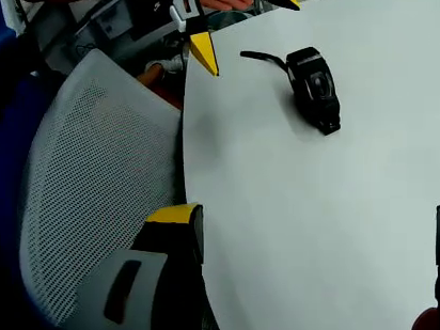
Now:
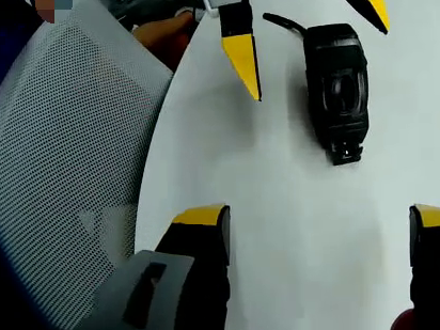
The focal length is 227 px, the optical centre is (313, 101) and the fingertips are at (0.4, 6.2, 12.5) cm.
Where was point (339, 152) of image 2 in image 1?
[326, 125]
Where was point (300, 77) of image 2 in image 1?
[287, 89]
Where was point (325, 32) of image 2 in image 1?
[297, 55]
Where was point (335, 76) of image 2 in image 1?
[312, 76]
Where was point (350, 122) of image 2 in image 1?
[327, 104]
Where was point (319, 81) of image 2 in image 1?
[303, 82]
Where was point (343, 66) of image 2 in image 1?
[315, 71]
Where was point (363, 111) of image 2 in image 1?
[333, 96]
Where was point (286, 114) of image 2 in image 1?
[284, 114]
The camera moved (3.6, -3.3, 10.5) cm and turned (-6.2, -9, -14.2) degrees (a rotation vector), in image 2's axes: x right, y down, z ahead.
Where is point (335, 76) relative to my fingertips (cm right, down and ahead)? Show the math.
Match in image 1: (312, 76)
Lens distortion: small
With the camera's turn undone = (312, 76) rotated by (6.2, 9, 14.2) degrees = (357, 55)
Parallax in x = 357 - 335 = 22 px
Pixels from centre = 357 - 313 = 44 px
Depth = (focal length × move right - pixels from centre × move ahead) / parallax = (227 × 3.6 - 44 × 10.5) / 22 = (817.2 - 462) / 22 = 355.2 / 22 = 16.1 cm
Right of the camera = (x - centre x) × depth / focal length = (335 - 313) × 16.1 / 227 = 1.6 cm
Down from the camera = (y - centre y) × depth / focal length = (76 - 101) × 16.1 / 227 = -1.8 cm
From the fingertips = (right, down, depth) - fingertips = (1.6, -1.8, 16.1) - (0.4, 6.2, 12.5) = (1.2, -8.0, 3.6) cm
Would closing now pinch that exact spot? no
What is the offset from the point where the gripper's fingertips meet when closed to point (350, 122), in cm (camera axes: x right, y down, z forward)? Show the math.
Match in image 1: (327, 104)
Lens distortion: small
With the camera's turn undone = (327, 104) rotated by (6.2, 9, 14.2) degrees = (365, 87)
Parallax in y = 87 - 122 = -35 px
Pixels from centre = 87 - 101 = -14 px
Depth = (focal length × move down - pixels from centre × move ahead) / parallax = (227 × (-3.3) - (-14) × 10.5) / (-35) = (-749.1 - (-147)) / (-35) = -602.1 / (-35) = 17.2 cm
Right of the camera = (x - centre x) × depth / focal length = (350 - 313) × 17.2 / 227 = 2.8 cm
Down from the camera = (y - centre y) × depth / focal length = (122 - 101) × 17.2 / 227 = 1.6 cm
From the fingertips = (right, down, depth) - fingertips = (2.8, 1.6, 17.2) - (0.4, 6.2, 12.5) = (2.4, -4.6, 4.7) cm
Would closing now pinch that exact spot? no
